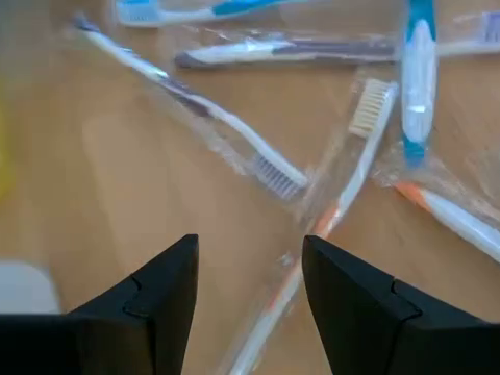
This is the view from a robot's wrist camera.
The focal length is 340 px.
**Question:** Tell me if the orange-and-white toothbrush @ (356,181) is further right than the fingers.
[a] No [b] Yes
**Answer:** [b]

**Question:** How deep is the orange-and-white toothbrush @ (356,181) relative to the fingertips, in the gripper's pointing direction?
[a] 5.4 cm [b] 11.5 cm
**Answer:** [a]

